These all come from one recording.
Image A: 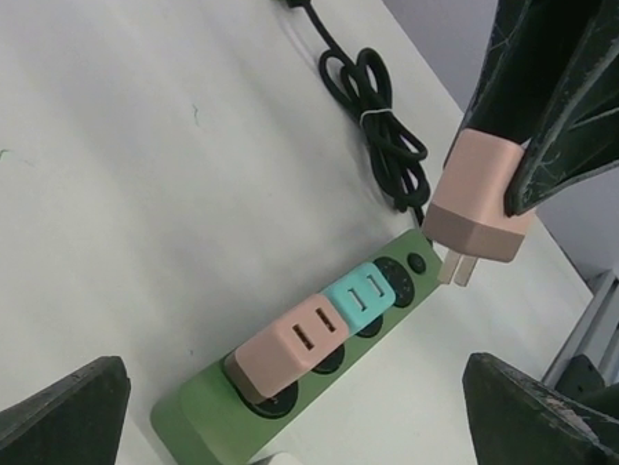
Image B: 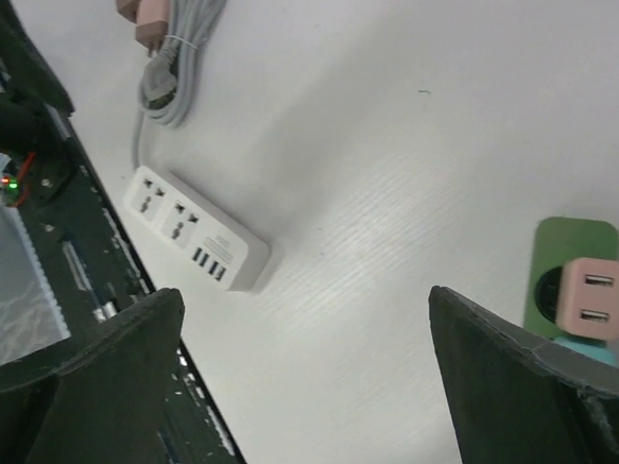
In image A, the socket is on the left.
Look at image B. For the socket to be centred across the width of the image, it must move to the right.
